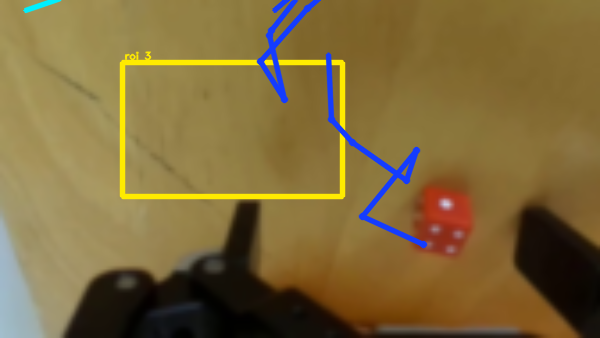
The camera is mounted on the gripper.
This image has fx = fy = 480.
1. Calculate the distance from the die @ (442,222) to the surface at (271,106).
65 millimeters
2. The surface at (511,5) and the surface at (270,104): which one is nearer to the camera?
the surface at (511,5)
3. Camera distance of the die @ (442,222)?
152 millimeters
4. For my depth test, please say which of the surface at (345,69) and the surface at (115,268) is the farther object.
the surface at (115,268)
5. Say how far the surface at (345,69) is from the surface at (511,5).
45 millimeters
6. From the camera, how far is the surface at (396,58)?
135 millimeters
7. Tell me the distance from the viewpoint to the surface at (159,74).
152 millimeters
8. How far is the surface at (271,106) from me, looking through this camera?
153 millimeters
